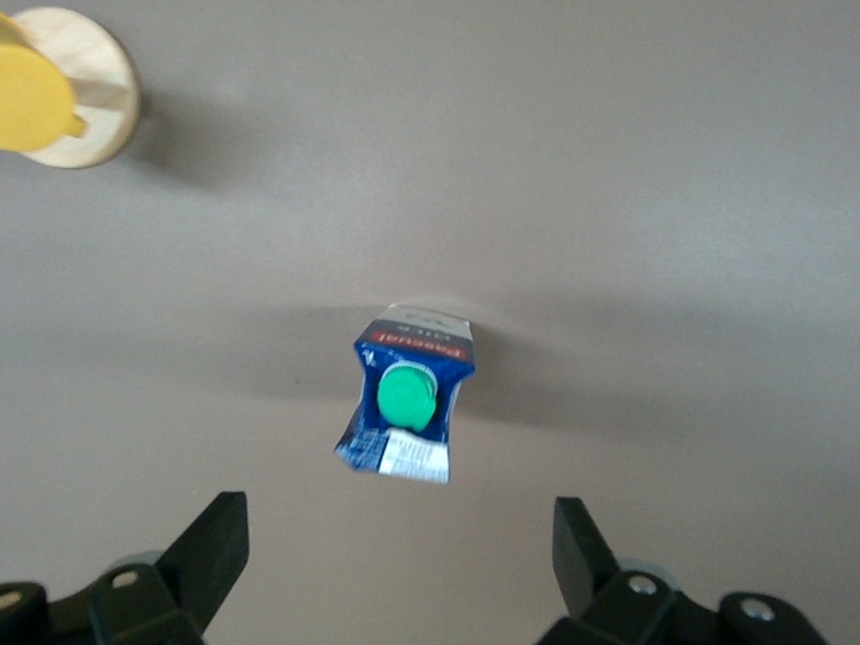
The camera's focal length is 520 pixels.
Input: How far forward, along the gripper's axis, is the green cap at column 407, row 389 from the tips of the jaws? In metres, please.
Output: ~0.12m
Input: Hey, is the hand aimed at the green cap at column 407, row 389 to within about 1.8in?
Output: Yep
